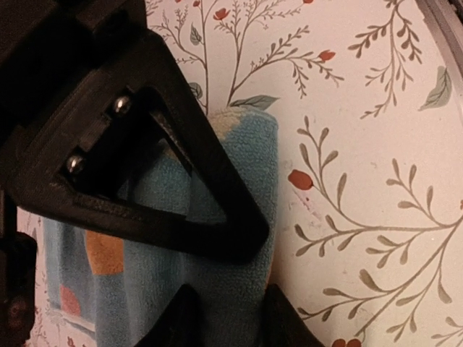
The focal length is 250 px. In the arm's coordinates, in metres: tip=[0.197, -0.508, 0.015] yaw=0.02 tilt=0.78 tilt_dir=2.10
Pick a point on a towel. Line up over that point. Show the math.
Towel: pixel (113, 285)
Spot straight below the gripper: (229, 294)
Gap right in the picture ≈ -0.063 m
Gap up in the picture ≈ -0.004 m
Picture right, in the arm's axes = (cos(yaw), sin(yaw)) = (cos(0.02), sin(0.02)) = (1.000, 0.020)
Picture up, in the arm's axes = (-sin(yaw), cos(yaw)) = (-0.020, 1.000)
Move = gap right · picture right + gap up · picture up = -0.063 · (1.000, 0.020) + (-0.004) · (-0.020, 1.000) = (-0.063, -0.005) m
Target = tip + move = (0.197, -0.508) + (-0.063, -0.005) = (0.134, -0.513) m
Length of the move = √((-0.063)² + (-0.005)²) = 0.063 m
Lined up before the move (within 0.02 m)? 0.063 ≥ 0.02, so no
